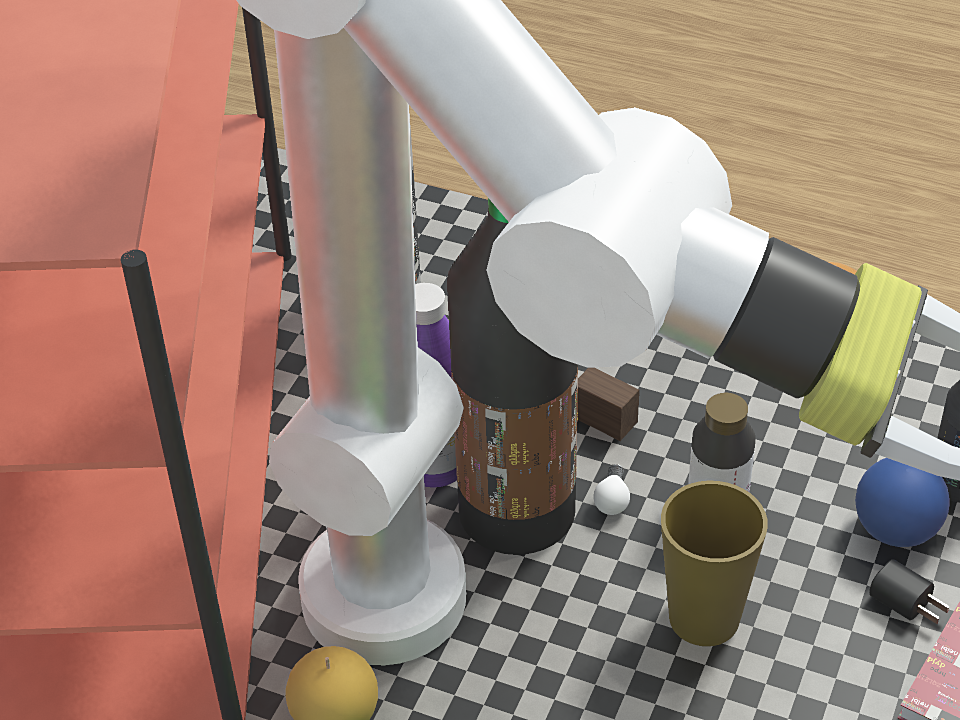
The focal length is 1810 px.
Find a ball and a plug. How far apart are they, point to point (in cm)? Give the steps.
Ball: at (901, 503), depth ≈ 128.1 cm
Plug: at (905, 591), depth ≈ 126.7 cm
Offset in the image plane ≈ 6.1 cm
Depth offset = 128.1 - 126.7 = 1.4 cm
Straight-line distance = sqrt(offset in the image plane^2 + depth offset^2) = sqrt(6.1^2 + 1.4^2) = 6.3 cm
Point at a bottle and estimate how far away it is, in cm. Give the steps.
Location: (508, 415)
Edge pixels: (452, 379), (577, 372)
Apparent span = sqrt((577 - 452)^2 + (379 - 372)^2) = 125 px
True span ≈ 8.5 cm
Distance = focal length * true span / apparent span = 1810 * 8.5 / 125 = 123.1 cm
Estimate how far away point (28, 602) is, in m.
1.116
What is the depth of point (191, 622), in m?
1.102
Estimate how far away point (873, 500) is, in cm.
129.2
